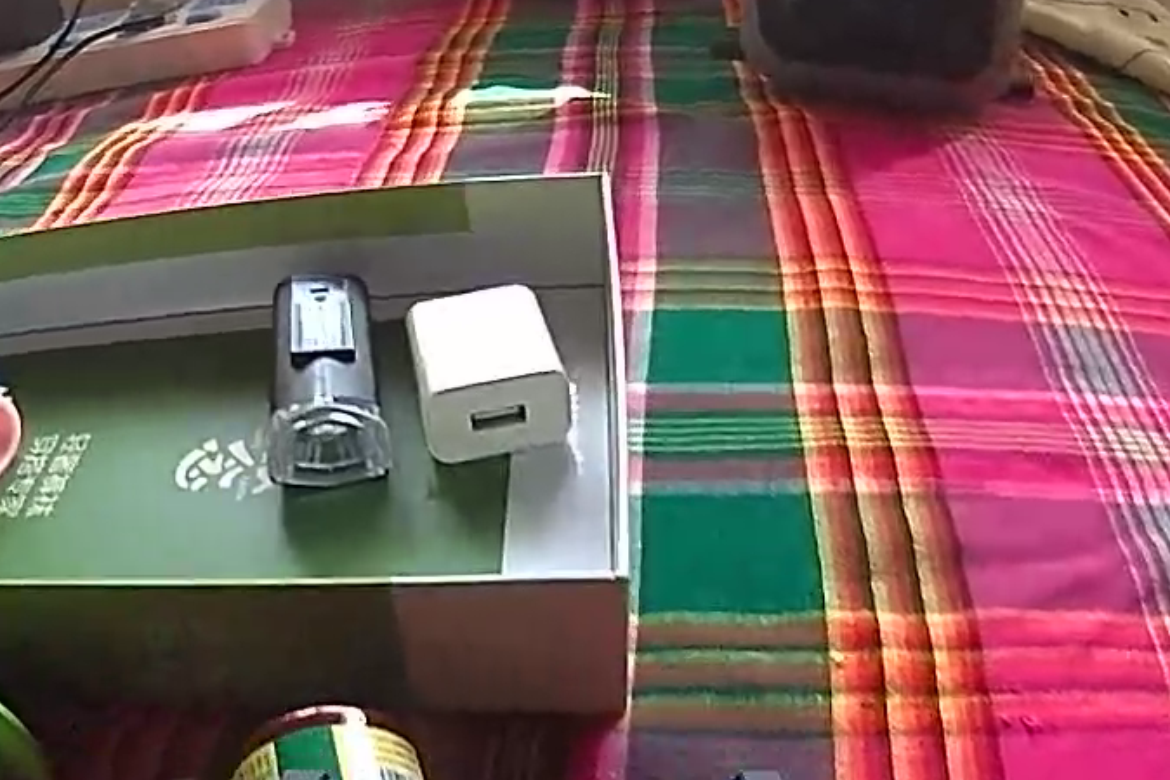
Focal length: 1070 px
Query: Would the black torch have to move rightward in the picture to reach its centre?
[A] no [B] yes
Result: [B] yes
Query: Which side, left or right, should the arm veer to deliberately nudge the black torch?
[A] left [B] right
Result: [A] left
